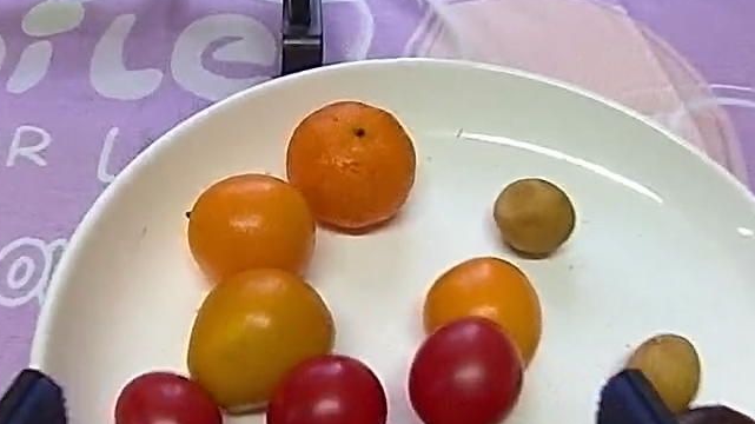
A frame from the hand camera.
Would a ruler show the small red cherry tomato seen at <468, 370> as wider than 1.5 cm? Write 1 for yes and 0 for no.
1

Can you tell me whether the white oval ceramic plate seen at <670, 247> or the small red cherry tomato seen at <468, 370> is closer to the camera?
I'd say the small red cherry tomato.

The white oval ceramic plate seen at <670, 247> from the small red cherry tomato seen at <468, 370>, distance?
Roughly 11.9 cm in a straight line.

